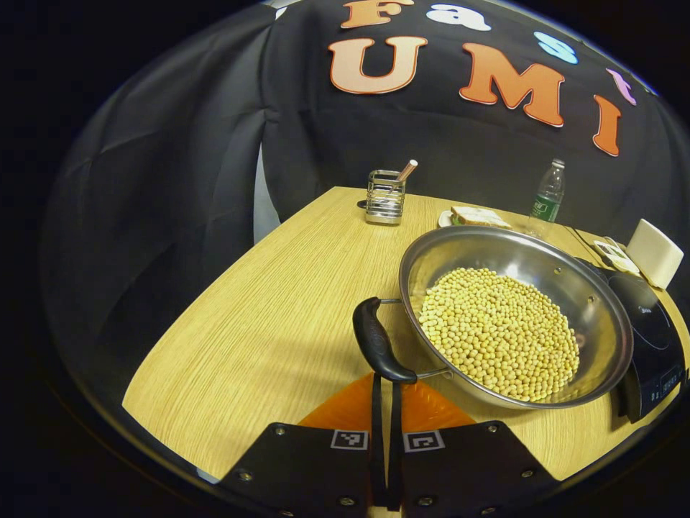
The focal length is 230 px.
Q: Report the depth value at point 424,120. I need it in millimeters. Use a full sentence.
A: Seen from the camera, point 424,120 lies at a depth of 555 mm.
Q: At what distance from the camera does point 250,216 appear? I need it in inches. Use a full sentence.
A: In camera coordinates, point 250,216 has a depth of 28 in.
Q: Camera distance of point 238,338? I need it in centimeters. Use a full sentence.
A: In this image, the depth of point 238,338 is roughly 21 cm.
